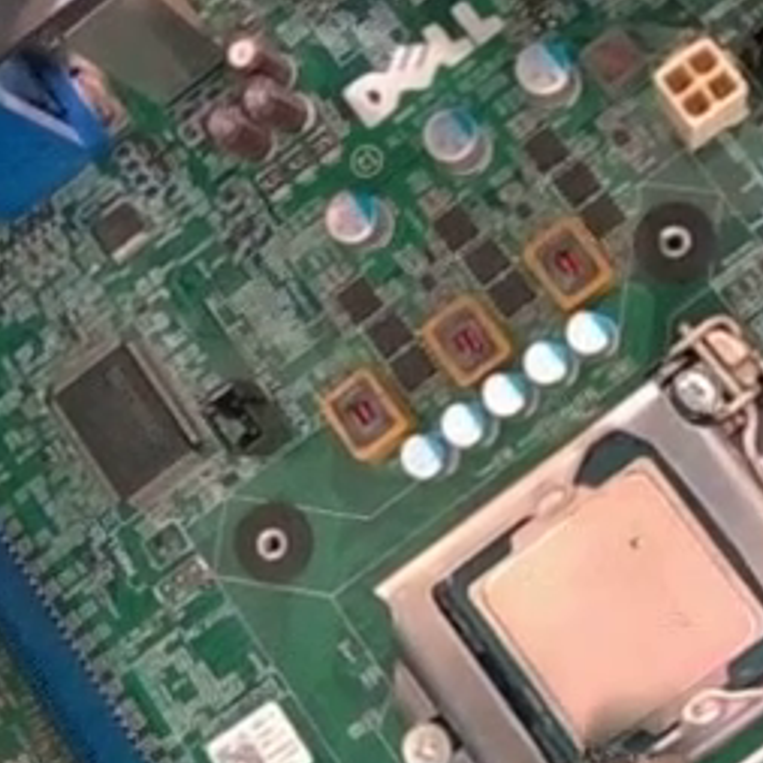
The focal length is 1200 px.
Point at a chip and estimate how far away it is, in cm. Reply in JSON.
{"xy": [116, 402], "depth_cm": 18.5}
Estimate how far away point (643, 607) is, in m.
0.167
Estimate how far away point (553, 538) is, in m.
0.169
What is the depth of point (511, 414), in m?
0.171
